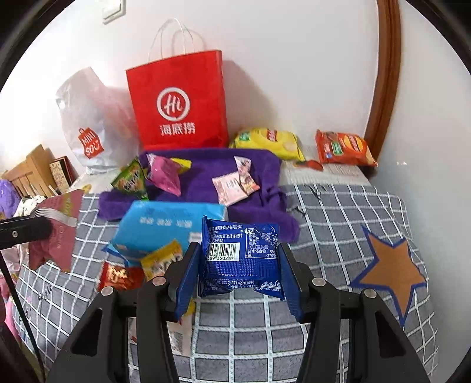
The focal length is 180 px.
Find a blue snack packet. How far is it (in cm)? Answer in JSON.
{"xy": [239, 254], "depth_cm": 10.6}
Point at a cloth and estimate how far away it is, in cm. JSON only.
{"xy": [265, 206], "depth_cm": 27.5}
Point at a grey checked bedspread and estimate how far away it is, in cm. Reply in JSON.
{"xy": [247, 337], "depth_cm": 16.5}
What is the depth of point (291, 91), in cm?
42.0
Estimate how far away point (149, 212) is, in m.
0.235
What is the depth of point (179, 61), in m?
0.282
